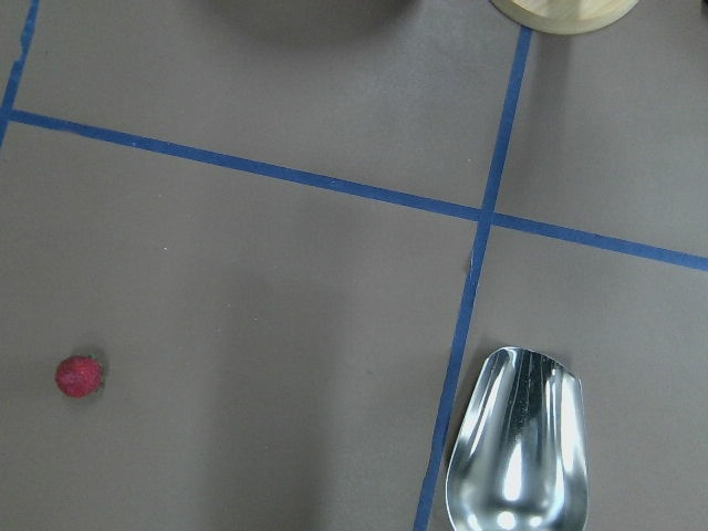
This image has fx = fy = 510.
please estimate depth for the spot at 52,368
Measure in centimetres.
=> Somewhere near 40.2 centimetres.
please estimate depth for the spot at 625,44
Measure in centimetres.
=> Somewhere near 41.1 centimetres.
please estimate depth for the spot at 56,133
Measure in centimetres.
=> Somewhere near 41.6 centimetres.
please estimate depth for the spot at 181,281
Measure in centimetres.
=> Somewhere near 40.5 centimetres.
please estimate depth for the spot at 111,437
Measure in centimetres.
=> Somewhere near 39.7 centimetres.
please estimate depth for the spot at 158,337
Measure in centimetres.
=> Somewhere near 40.2 centimetres.
